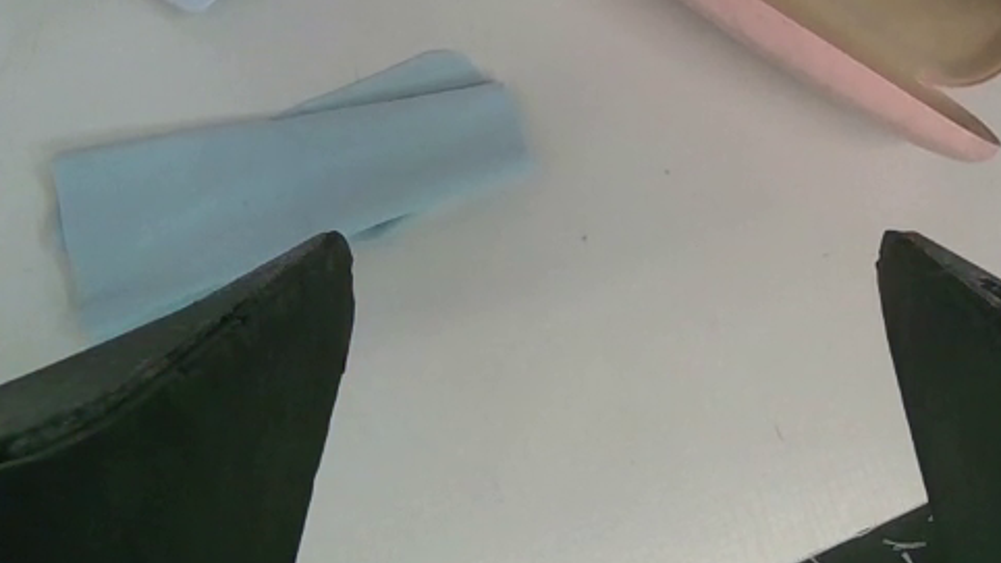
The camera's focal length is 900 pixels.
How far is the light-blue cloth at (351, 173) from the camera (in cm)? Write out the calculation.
True size ≈ 13.9 cm
Endpoints: (68, 251), (522, 126)
Size in pixels = √((522 - 68)² + (251 - 126)²) = 471 px
Distance from the camera = focal length × true size / size in pixels = 900 × 13.9 / 471 = 26.6 cm
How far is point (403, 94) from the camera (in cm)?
29.5
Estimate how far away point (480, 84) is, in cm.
30.1
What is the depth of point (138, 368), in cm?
9.0
